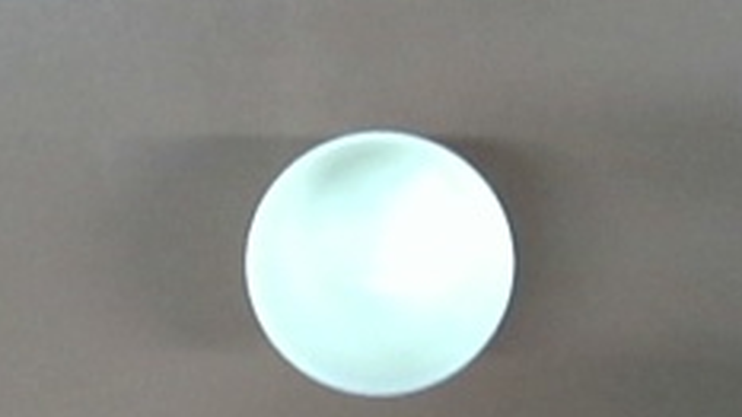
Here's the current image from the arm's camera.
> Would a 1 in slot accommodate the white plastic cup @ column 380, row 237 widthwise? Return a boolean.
False
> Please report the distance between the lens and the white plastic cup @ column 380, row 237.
0.432 m.
